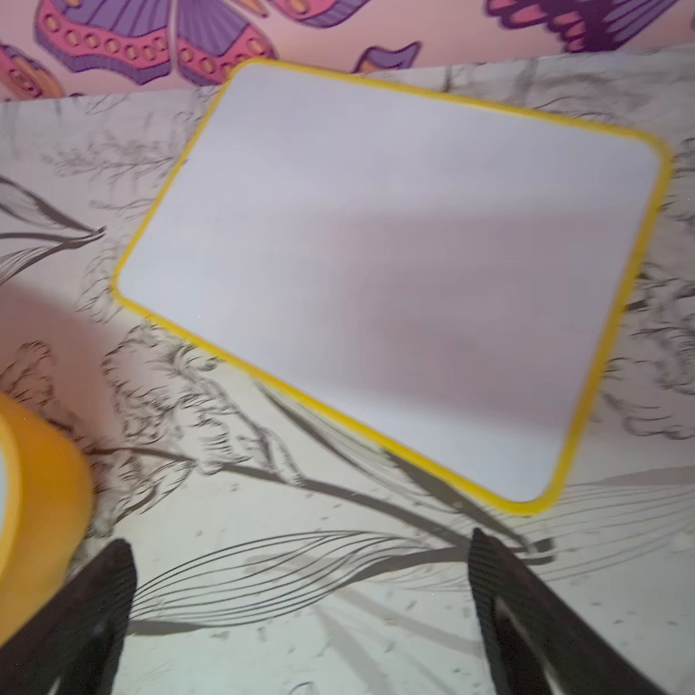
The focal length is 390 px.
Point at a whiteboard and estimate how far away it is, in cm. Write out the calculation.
Pixel: (388, 242)
Opposite edges: (179, 168), (604, 333)
Apparent size = sqrt((604 - 179)**2 + (333 - 168)**2) = 456 px
Real size ~ 29.7 cm
Distance from the camera = focal length * real size / apparent size = 390 * 29.7 / 456 = 25.4 cm
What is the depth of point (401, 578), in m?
0.19
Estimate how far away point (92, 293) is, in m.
0.29
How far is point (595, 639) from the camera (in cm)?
6.4
